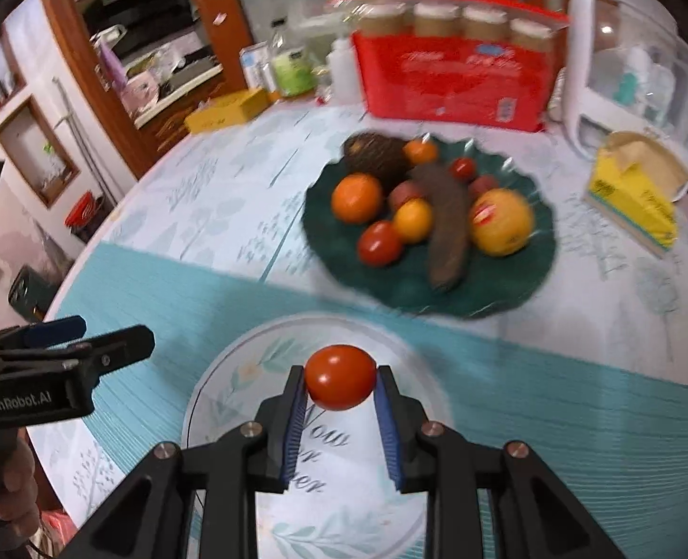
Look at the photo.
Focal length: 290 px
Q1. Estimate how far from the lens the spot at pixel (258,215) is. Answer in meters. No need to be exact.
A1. The distance from the camera to the spot at pixel (258,215) is 0.31 m.

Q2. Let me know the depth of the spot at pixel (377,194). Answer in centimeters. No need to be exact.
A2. The depth of the spot at pixel (377,194) is 25 cm.

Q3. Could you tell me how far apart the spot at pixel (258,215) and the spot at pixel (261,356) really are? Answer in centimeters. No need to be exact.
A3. Straight-line distance, the spot at pixel (258,215) to the spot at pixel (261,356): 17 cm.

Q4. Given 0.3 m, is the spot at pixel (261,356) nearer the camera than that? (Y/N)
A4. Y

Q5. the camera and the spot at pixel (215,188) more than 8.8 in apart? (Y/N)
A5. Y

